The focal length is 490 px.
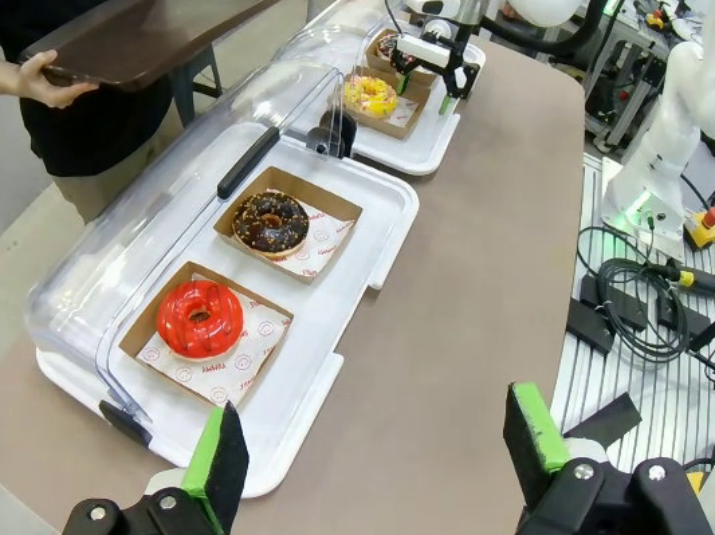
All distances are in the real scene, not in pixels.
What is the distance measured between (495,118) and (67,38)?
0.714 meters

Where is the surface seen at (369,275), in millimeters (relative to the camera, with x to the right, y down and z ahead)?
(15, 10, 579)

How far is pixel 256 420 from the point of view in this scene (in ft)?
1.517

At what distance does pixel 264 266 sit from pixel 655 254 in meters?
0.830

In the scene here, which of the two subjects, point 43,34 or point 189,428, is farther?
point 43,34

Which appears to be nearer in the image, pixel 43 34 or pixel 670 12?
pixel 43 34

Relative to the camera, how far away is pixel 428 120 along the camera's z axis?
792mm

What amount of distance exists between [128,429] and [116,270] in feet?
0.534

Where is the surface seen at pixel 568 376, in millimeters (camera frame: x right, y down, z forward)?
(346, 177, 735)

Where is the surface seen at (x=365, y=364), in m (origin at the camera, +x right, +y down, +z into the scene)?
(0.009, 0.107, 0.533)

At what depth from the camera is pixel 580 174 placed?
0.793m

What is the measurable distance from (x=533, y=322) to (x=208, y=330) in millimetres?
400

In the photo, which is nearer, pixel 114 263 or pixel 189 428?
pixel 114 263

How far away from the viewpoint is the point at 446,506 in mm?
456

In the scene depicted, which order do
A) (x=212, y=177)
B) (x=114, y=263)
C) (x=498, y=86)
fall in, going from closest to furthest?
(x=114, y=263), (x=212, y=177), (x=498, y=86)

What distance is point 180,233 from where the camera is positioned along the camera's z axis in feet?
1.254

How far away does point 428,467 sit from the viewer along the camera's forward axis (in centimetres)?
47.7

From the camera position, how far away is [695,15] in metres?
1.831

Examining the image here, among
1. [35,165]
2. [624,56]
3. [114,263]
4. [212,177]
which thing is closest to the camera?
[114,263]

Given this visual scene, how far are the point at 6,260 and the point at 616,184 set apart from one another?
1925 mm

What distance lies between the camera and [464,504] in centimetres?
45.9

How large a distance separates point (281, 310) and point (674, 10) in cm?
265.0

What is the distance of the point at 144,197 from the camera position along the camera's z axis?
1.328 ft
